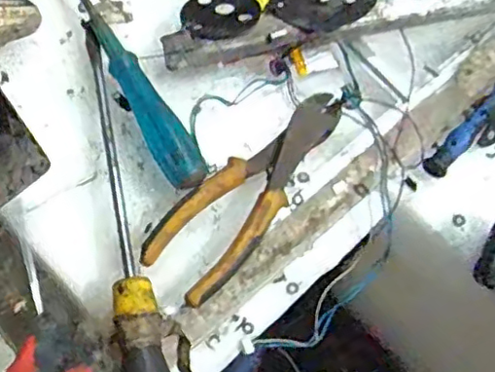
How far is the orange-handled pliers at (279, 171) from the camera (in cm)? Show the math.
Edge pixels: (339, 119), (185, 294)
Real size across the line of sight ≈ 15.7 cm
Apparent size = √((339 − 185)² + (294 − 119)²) = 233 px
Focal length ≈ 590 px
Distance from the camera = focal length × real size ÷ apparent size = 590 × 15.7 ÷ 233 = 39.8 cm
